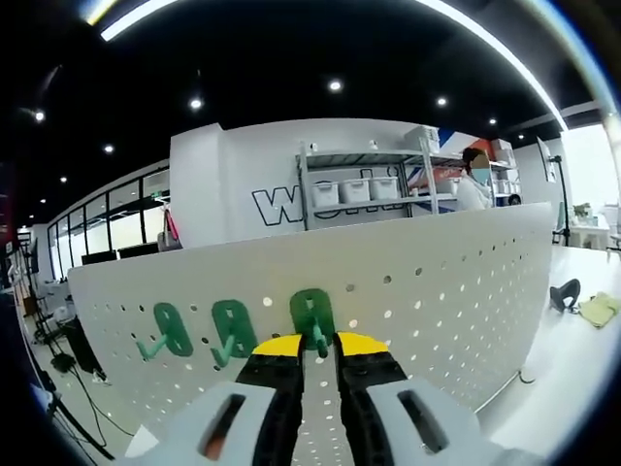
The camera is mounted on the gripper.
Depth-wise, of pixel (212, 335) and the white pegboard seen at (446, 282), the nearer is pixel (212, 335).
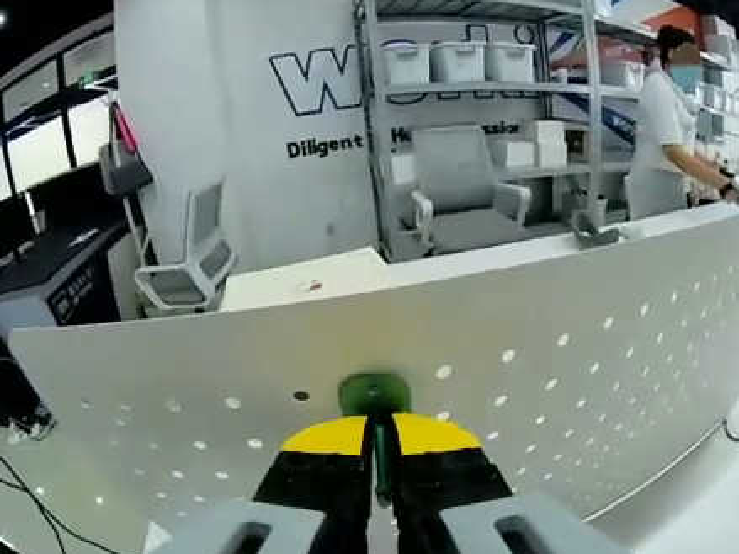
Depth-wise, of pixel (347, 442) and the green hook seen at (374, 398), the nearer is pixel (347, 442).
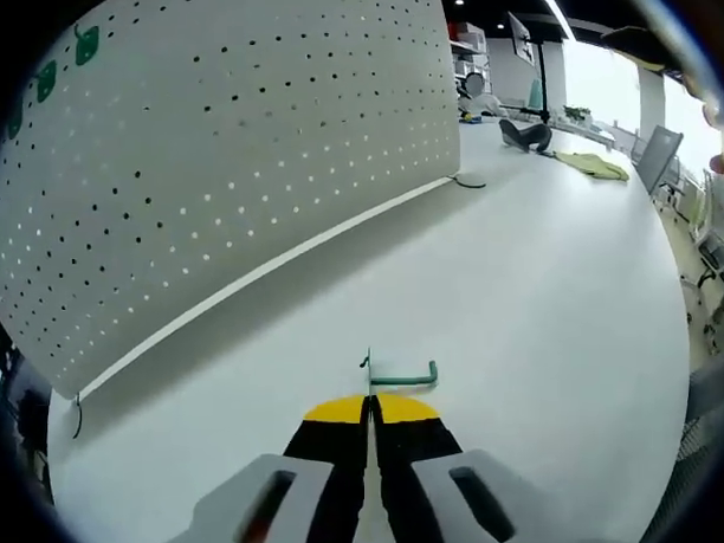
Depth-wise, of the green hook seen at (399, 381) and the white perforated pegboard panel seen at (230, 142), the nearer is the green hook.
